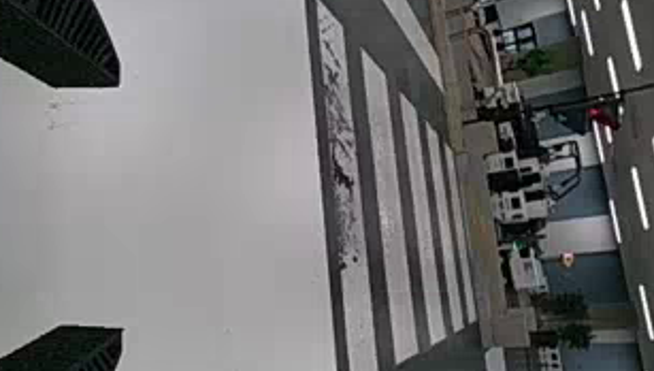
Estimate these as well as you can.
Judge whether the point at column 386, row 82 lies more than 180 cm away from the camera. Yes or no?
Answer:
Yes
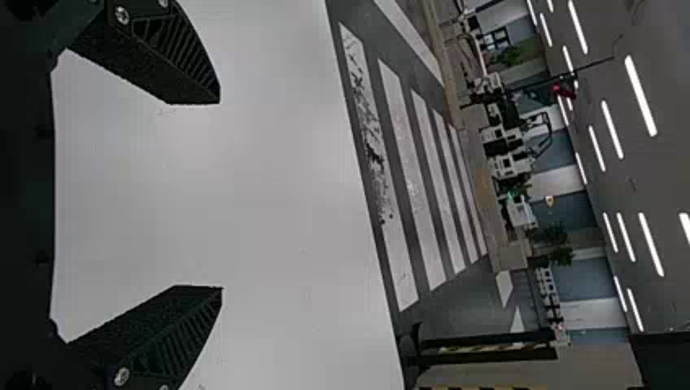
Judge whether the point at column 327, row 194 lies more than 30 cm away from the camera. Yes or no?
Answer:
Yes
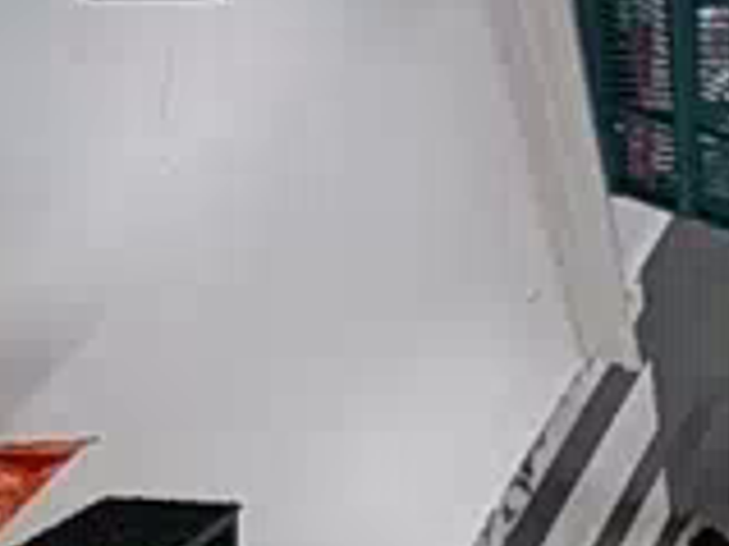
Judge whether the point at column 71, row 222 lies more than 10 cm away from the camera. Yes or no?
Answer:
Yes
